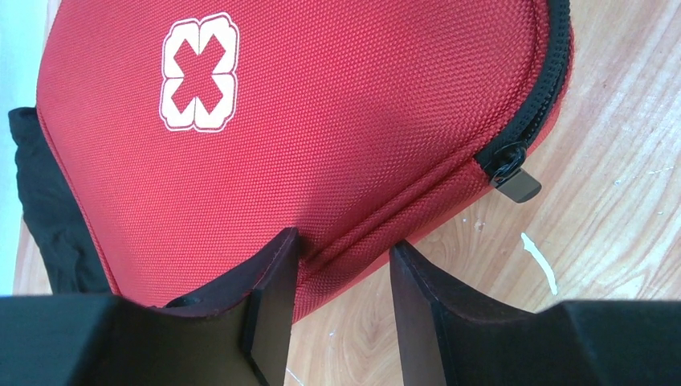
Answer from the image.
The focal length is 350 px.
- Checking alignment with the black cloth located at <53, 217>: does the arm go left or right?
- The black cloth located at <53, 217>? left.
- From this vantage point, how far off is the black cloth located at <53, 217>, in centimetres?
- It's roughly 37.0 centimeters from the lens.
